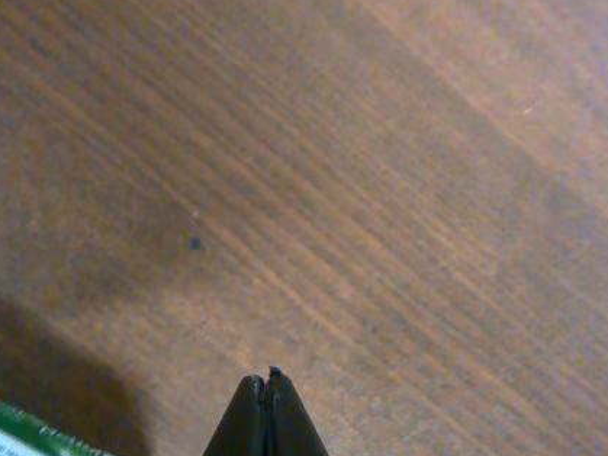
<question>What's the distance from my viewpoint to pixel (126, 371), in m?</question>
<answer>~0.131 metres</answer>
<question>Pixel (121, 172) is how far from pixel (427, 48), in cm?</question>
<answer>~12.7 centimetres</answer>
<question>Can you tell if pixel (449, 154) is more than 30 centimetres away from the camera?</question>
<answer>No</answer>
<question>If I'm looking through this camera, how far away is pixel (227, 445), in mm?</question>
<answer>~65 millimetres</answer>
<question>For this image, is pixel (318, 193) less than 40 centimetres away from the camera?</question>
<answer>Yes</answer>
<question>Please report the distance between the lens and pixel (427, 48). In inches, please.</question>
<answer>~7.5 inches</answer>
